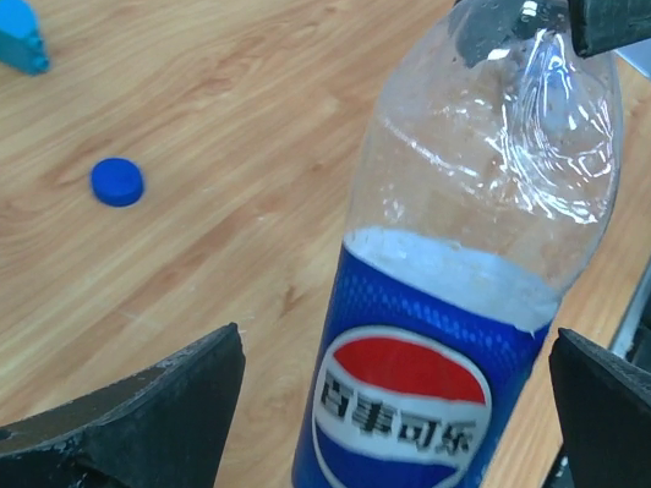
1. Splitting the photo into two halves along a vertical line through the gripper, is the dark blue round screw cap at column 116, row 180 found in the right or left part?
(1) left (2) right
1
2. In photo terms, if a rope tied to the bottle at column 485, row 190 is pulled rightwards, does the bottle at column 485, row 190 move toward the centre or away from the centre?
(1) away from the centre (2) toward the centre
1
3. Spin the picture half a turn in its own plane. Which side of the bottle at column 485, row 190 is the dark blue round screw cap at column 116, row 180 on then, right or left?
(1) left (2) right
2
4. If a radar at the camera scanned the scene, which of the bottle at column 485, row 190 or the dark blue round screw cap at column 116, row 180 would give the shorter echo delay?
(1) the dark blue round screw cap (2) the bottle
2
